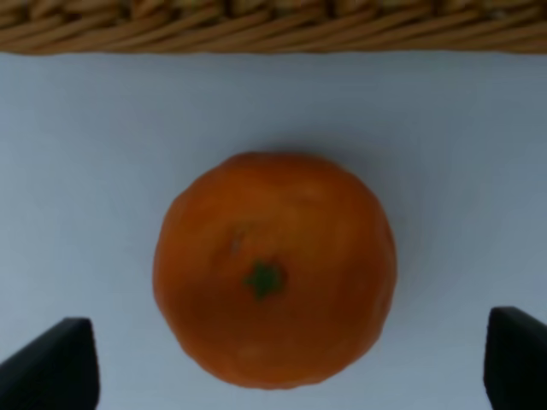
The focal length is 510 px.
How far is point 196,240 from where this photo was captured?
0.147 meters

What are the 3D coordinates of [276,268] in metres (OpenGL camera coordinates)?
(0.001, -0.017, -0.142)

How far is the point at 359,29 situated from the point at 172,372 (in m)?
0.149

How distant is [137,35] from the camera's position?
0.441ft

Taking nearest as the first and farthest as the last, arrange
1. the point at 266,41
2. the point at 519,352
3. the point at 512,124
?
the point at 519,352 → the point at 266,41 → the point at 512,124

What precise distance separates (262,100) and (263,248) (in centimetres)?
8.2

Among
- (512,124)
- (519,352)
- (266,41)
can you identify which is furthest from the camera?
(512,124)

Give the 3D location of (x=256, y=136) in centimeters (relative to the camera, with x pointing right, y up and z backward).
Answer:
(-0.6, 2.9, -20.4)

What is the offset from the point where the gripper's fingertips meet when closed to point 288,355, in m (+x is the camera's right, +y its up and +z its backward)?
(0.000, -0.010, -0.023)

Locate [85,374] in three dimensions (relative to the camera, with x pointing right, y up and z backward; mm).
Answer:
(-41, -36, -114)

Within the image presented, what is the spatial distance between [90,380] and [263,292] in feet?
0.159

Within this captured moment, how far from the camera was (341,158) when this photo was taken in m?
0.203

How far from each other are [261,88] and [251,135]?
19 millimetres

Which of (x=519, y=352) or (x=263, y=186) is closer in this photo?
(x=519, y=352)

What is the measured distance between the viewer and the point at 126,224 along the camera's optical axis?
207 mm

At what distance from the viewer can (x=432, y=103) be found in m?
0.201

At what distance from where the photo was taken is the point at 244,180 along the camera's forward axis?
0.150 metres

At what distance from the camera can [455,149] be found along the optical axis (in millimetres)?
201

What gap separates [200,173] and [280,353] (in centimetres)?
8.9

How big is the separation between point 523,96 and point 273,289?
0.425ft

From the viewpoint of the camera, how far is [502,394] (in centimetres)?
11.1

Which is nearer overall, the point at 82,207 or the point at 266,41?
the point at 266,41

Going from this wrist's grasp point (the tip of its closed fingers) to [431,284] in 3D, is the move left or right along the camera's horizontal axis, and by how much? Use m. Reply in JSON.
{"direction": "right", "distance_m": 0.057}

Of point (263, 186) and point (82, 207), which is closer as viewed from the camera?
point (263, 186)

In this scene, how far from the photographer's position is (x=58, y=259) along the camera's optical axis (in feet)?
0.685

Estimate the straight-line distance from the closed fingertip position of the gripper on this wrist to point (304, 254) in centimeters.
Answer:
2.9

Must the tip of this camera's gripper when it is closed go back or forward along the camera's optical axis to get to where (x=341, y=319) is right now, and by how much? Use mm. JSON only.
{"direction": "forward", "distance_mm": 23}
